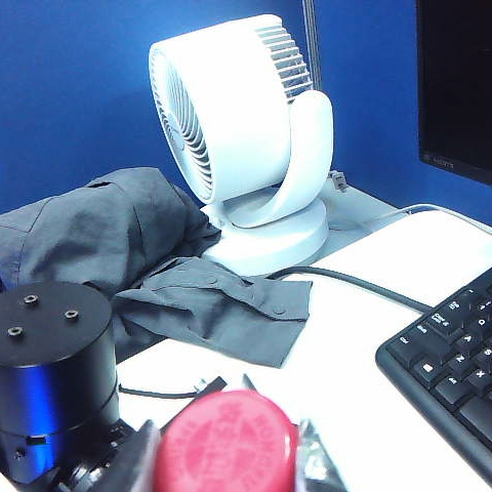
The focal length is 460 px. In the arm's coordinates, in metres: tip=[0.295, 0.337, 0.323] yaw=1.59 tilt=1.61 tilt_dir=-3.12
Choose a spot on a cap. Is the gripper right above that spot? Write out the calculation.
Cap: pixel (226, 444)
Going straight down, the gripper lands at: (226, 425)
Offset right in the image ≈ 0.001 m
Offset up in the image ≈ -0.005 m
Image right, in the arm's axes = (cos(yaw), sin(yaw)) = (cos(1.59), sin(1.59)) = (-0.019, 1.000)
Image up, in the arm's axes = (-sin(yaw), cos(yaw)) = (-1.000, -0.019)
Move = offset right × image right + offset up × image up = 0.001 × (-0.019, 1.000) + (-0.005) × (-1.000, -0.019) = (0.005, 0.001) m
New position = tip + move = (0.295, 0.337) + (0.005, 0.001) = (0.300, 0.338) m
Length of the move = √(0.005² + 0.001²) = 0.005 m
Lined up (within 0.02 m)? 0.005 < 0.02, so yes
